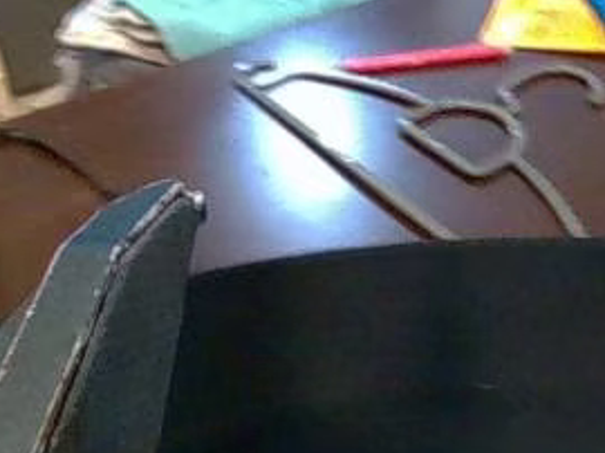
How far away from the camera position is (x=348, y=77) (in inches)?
25.04

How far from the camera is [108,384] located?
0.272 ft

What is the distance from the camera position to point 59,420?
0.074 m

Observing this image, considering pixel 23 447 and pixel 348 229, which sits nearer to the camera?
pixel 23 447

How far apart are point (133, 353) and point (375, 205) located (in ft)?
1.437

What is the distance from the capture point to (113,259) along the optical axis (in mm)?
88

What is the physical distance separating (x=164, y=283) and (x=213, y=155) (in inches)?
18.77

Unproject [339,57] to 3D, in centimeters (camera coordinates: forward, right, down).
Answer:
(66.5, 2.6, -12.5)

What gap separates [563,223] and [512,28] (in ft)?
0.786

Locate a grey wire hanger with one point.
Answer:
[429, 128]

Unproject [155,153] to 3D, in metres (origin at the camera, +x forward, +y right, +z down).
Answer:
(0.580, -0.091, -0.046)

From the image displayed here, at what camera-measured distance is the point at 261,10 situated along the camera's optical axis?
851mm

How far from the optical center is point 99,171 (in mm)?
568

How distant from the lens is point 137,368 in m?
0.091

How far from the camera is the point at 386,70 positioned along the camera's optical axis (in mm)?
643

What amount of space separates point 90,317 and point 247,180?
46.8 centimetres
